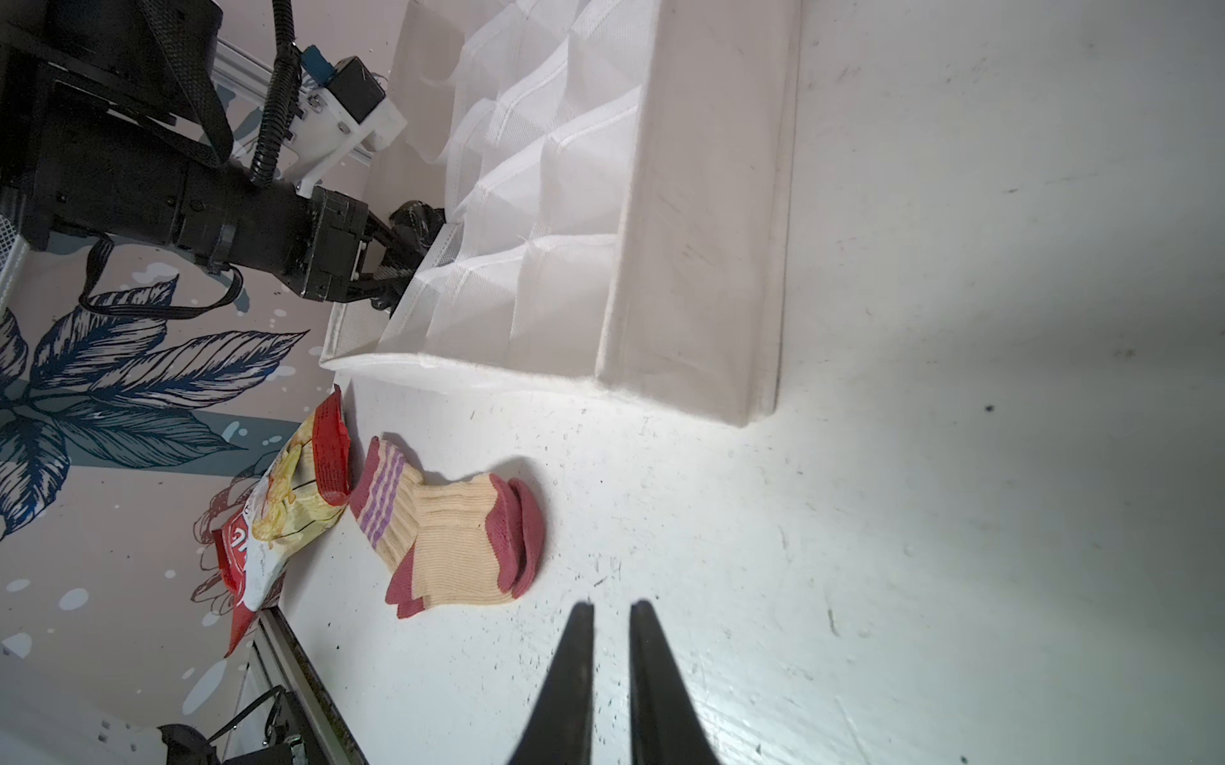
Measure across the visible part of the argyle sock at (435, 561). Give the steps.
Physical size ≈ 10.2 cm
Edges: (421, 610), (459, 482)
Size in the image = √((459 − 421)² + (610 − 482)²) = 134 px
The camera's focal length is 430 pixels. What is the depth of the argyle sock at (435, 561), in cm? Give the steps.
Depth = focal length × physical size ÷ size in the image = 430 × 10.2 ÷ 134 = 32.7 cm
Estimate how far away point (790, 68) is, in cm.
22.1
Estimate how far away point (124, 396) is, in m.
0.56
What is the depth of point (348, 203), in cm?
27.8
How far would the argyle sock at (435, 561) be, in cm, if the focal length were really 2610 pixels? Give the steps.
Depth = focal length × physical size ÷ size in the image = 2610 × 10.2 ÷ 134 = 198.7 cm
